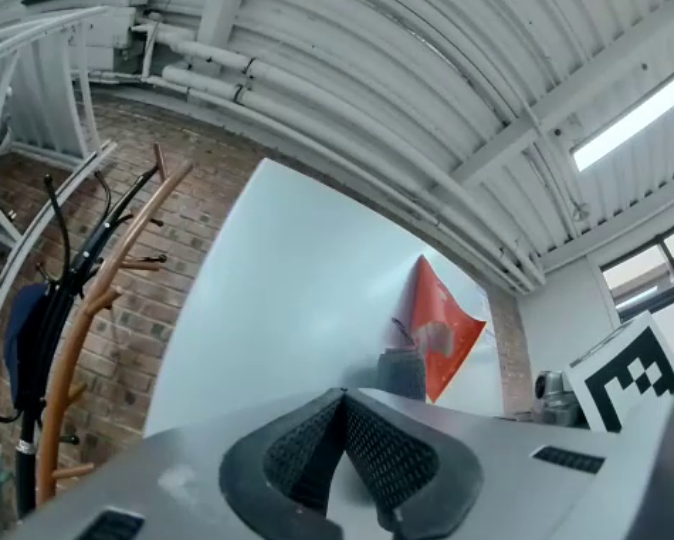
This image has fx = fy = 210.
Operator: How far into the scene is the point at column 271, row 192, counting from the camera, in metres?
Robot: 0.224 m.
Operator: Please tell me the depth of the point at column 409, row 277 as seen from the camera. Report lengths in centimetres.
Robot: 27.7 cm.
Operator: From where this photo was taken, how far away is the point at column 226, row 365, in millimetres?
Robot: 134 mm.
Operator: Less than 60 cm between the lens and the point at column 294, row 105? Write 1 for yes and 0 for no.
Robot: 0
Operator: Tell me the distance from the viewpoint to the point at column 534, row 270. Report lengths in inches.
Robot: 71.0 in.
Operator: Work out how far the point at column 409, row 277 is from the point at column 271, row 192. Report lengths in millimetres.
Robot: 198 mm.
